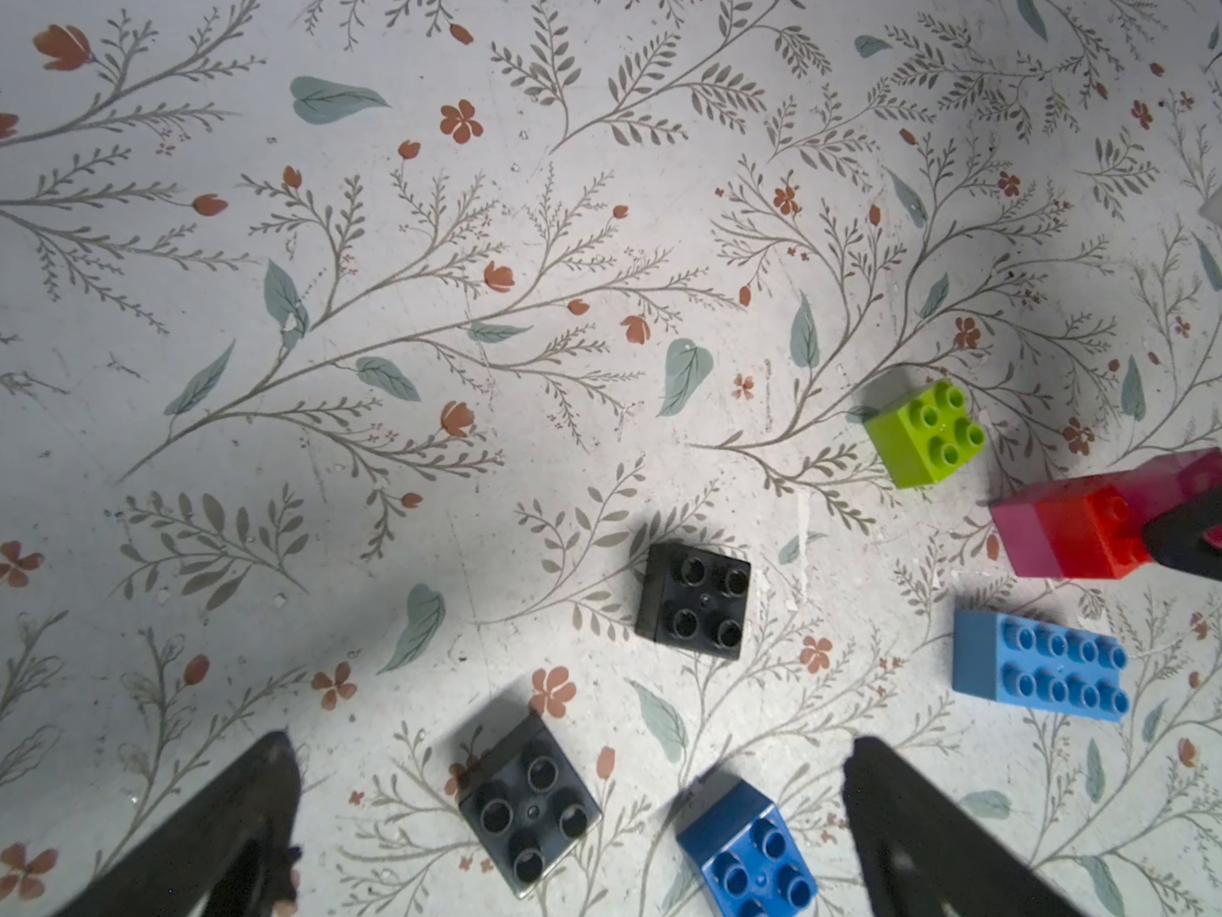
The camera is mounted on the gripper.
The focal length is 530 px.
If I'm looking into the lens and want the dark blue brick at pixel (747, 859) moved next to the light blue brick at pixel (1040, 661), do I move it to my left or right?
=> left
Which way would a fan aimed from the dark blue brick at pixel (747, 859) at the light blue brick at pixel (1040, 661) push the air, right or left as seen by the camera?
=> right
